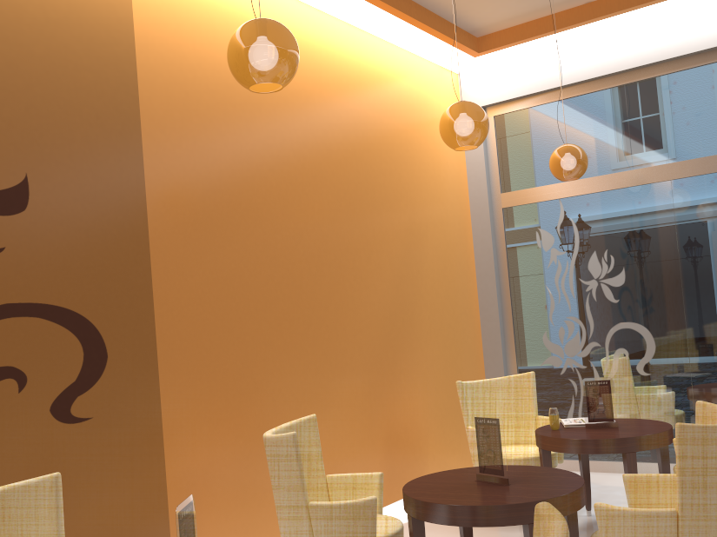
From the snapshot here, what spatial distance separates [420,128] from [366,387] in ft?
8.14

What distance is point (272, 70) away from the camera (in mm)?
3082

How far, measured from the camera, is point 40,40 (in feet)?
12.6

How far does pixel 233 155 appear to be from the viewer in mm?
4881

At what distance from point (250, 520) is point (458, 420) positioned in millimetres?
2768

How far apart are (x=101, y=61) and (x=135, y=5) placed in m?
0.46

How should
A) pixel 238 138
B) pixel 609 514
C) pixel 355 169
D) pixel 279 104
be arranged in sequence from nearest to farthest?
pixel 609 514 < pixel 238 138 < pixel 279 104 < pixel 355 169

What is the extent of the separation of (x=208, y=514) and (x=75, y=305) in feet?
4.78

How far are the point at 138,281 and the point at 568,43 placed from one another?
472 cm

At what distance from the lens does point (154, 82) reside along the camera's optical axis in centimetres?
441

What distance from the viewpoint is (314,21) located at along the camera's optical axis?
5.77 metres

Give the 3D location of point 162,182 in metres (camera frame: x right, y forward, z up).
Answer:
(-1.11, 4.37, 0.49)

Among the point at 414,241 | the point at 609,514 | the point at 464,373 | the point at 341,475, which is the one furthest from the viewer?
the point at 464,373

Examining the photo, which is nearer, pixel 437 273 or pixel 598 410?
pixel 598 410

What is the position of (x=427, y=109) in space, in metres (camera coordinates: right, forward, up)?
(0.62, 7.07, 1.44)

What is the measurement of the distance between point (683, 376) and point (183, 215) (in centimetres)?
445

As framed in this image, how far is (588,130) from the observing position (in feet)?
23.0

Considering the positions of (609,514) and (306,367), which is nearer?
(609,514)

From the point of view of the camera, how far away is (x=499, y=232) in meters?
7.48

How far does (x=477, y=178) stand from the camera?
24.7ft

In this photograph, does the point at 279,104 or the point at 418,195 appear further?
the point at 418,195

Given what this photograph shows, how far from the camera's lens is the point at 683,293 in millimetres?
6533

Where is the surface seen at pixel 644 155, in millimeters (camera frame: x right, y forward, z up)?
(2470, 6734, 971)
